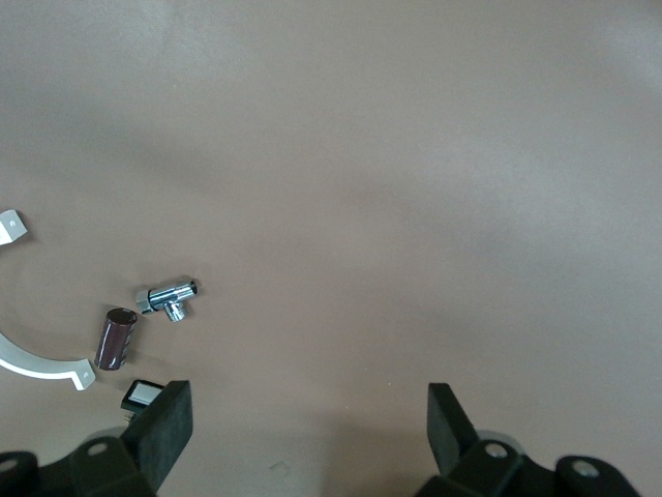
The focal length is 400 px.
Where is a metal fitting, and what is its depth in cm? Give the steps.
Location: (169, 297)
Edges: (140, 310), (191, 298)
Span in the image = √((191 − 140)² + (310 − 298)²) = 52 px
Actual span ≈ 5.4 cm
Depth = focal length × actual span ÷ span in the image = 400 × 5.4 ÷ 52 = 41.5 cm
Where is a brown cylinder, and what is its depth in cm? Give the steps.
Location: (120, 320)
Edges: (107, 370), (124, 308)
Span in the image = √((124 − 107)² + (370 − 308)²) = 64 px
Actual span ≈ 6.8 cm
Depth = focal length × actual span ÷ span in the image = 400 × 6.8 ÷ 64 = 42.5 cm
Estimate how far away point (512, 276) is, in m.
0.439
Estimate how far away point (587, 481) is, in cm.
9.2
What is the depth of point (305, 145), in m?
0.383
